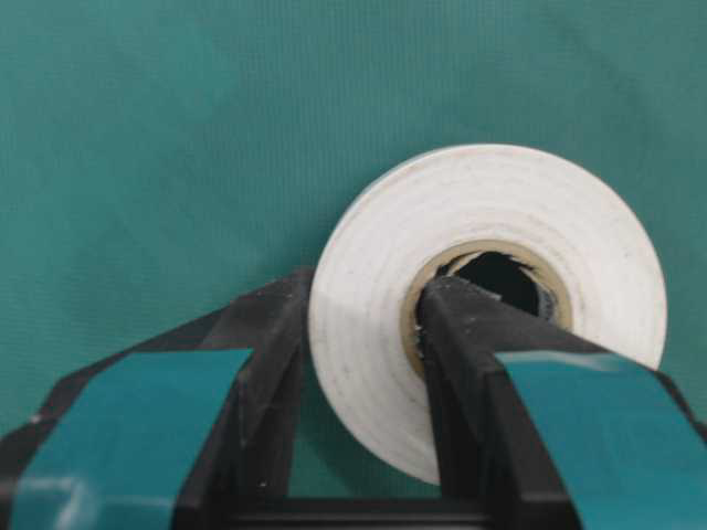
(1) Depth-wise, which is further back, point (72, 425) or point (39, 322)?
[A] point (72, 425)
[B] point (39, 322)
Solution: [B]
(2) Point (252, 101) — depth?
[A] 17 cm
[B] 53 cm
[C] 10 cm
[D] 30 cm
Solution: [A]
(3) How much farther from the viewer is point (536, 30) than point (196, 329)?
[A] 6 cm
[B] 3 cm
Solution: [A]
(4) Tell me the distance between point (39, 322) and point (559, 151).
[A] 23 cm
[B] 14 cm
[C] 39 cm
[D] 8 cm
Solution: [B]
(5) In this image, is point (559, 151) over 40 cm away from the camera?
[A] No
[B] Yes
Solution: [A]
